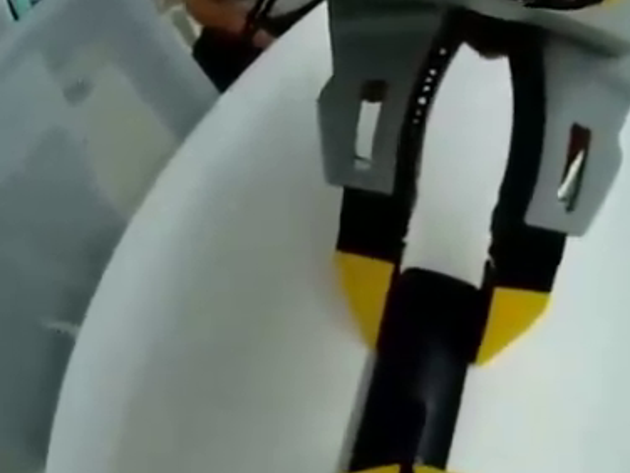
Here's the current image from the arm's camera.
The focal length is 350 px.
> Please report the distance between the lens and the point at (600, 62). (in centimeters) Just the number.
6.3
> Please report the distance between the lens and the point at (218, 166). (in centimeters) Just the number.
21.7
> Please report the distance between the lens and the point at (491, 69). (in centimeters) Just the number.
24.0
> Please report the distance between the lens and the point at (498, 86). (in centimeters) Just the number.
22.7
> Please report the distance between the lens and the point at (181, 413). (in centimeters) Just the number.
14.6
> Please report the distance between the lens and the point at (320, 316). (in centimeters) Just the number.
15.8
